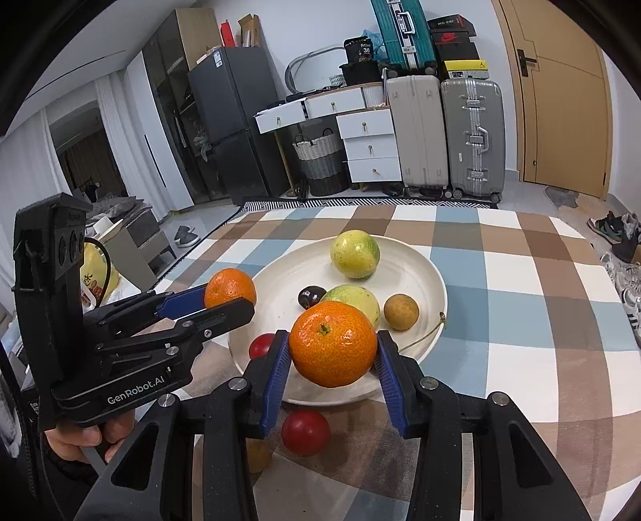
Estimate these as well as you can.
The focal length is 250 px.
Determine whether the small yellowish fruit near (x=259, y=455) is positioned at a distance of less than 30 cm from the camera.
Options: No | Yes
Yes
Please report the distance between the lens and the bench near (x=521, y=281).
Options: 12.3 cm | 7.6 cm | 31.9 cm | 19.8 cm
19.8 cm
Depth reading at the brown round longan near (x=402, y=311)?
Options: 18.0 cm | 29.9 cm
18.0 cm
